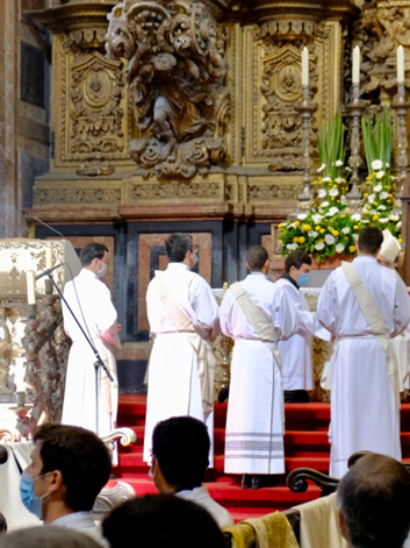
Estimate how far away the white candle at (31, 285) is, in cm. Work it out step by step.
Edges: (30, 270), (32, 305)
Real span: about 26.3 cm
Apparent span = sqrt((32 - 30)^2 + (305 - 270)^2) = 35 px
Focal length: about 1080 px
Distance from the camera = focal length * real span / apparent span = 1080 * 26.3 / 35 = 811.5 cm
